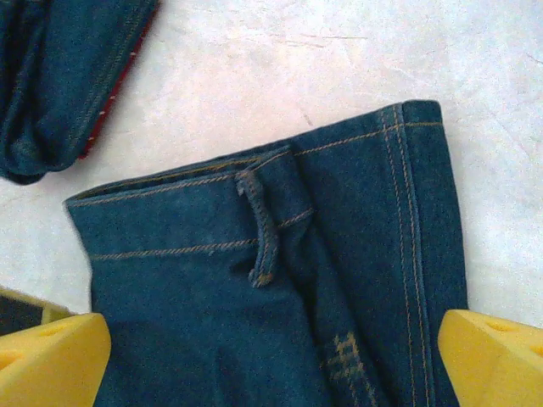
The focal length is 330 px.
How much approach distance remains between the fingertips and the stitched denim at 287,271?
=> About 3.2 inches.
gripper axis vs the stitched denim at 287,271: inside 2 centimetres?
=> No.
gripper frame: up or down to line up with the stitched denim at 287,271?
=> Down.
